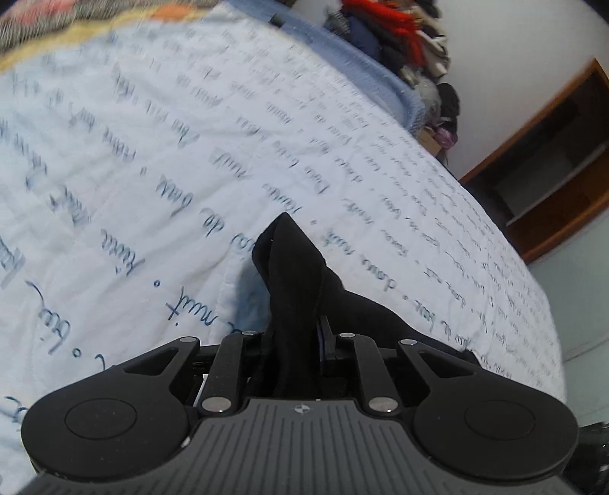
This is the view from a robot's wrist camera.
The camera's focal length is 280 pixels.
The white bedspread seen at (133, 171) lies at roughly 18.9 centimeters from the camera.
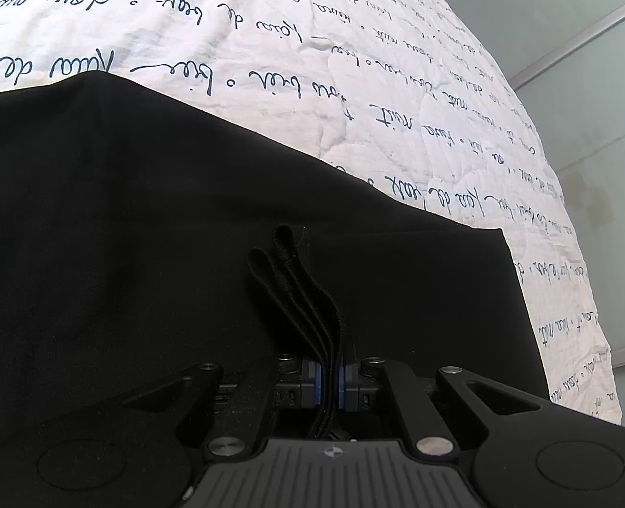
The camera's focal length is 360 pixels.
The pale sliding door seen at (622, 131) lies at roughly 51.0 centimeters from the camera.
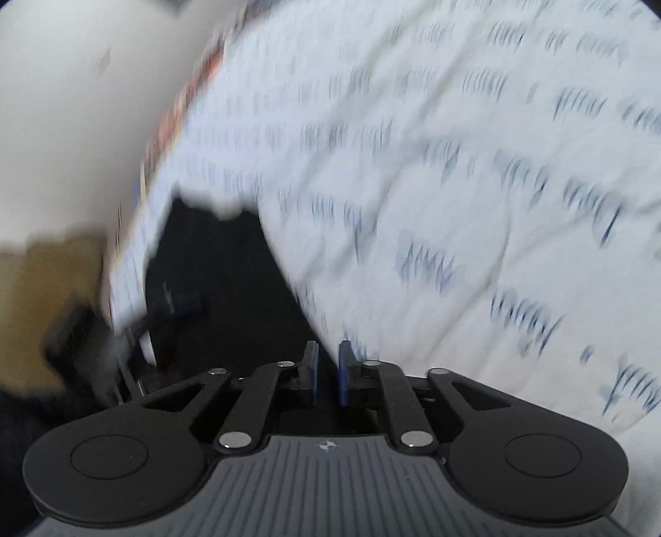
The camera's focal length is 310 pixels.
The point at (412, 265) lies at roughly 16.1 centimeters from the camera.
